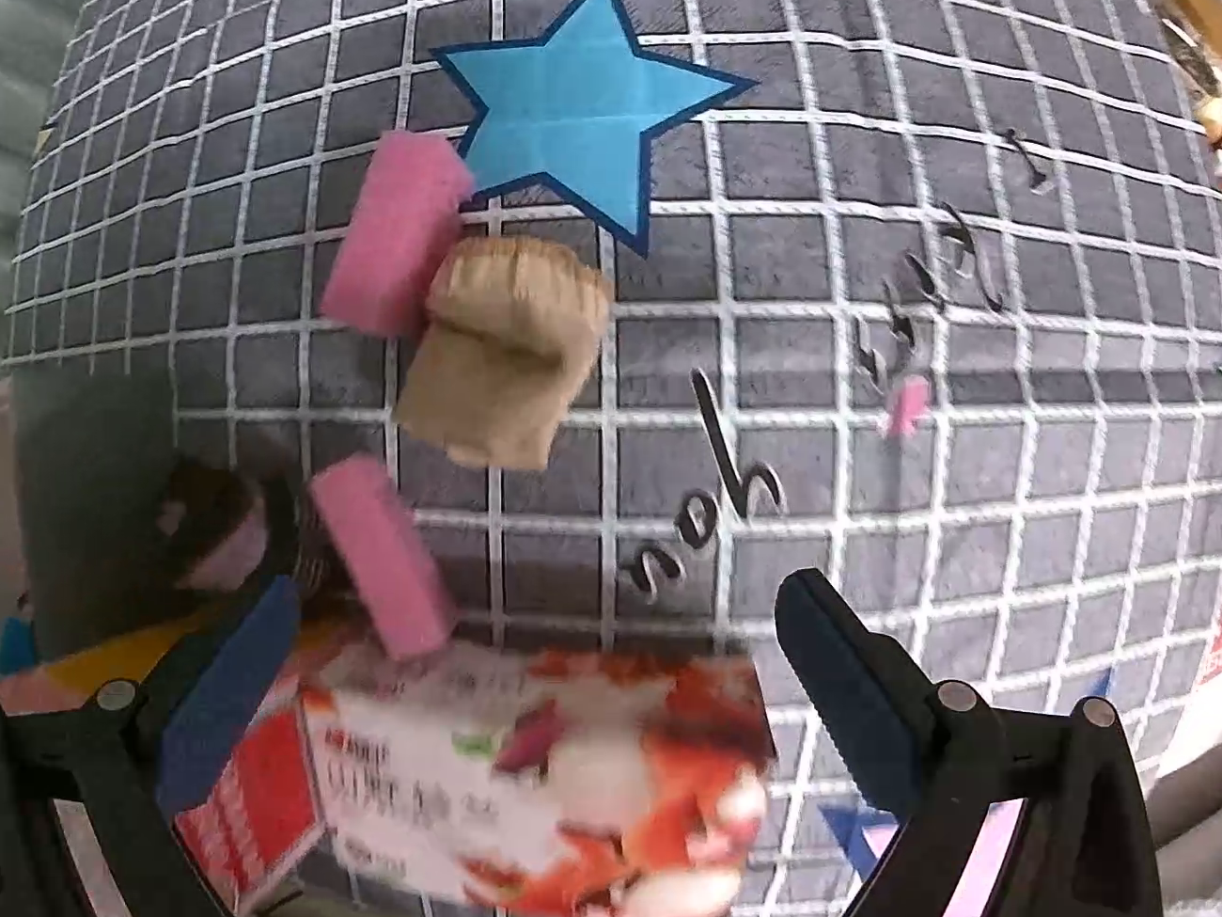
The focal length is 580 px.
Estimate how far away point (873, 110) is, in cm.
18.1
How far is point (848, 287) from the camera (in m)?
0.19
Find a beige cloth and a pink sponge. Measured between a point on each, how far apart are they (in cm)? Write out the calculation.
Beige cloth: at (511, 341), depth ≈ 17.3 cm
Pink sponge: at (397, 578), depth ≈ 18.1 cm
Offset across the image ≈ 8.5 cm
Depth offset = 18.1 - 17.3 = 0.8 cm
Total distance = √(offset across the image² + depth offset²) = √(8.5² + 0.8²) = 8.5 cm
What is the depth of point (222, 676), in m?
0.07
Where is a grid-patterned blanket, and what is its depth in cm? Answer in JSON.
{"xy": [955, 515], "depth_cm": 17.5}
